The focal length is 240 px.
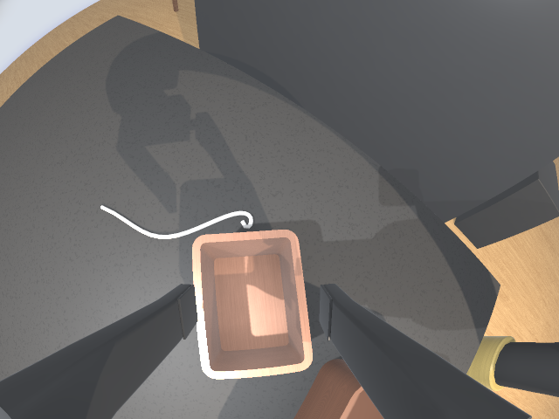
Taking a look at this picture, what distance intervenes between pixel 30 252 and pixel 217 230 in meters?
0.28

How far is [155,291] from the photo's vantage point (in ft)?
0.72

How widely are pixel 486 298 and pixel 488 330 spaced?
147.3 centimetres

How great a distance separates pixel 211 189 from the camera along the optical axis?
0.27m

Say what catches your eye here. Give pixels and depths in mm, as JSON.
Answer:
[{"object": "bin", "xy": [251, 305], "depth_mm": 224}]

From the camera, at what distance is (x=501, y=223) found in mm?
965

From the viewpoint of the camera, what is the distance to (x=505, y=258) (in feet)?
4.07

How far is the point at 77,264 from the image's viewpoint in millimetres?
212

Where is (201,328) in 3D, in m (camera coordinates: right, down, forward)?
(-0.054, 0.082, 0.149)

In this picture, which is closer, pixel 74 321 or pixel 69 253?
pixel 74 321

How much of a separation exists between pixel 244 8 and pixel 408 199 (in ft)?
2.14

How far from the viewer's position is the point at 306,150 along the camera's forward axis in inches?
11.75

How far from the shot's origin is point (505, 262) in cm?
123.0

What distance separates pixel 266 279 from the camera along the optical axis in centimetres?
23.5

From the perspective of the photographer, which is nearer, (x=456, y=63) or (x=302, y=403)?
(x=302, y=403)

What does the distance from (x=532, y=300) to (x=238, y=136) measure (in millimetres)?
2484

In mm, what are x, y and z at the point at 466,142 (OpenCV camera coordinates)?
(414, -148, 415)

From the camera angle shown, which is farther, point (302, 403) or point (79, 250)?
point (79, 250)
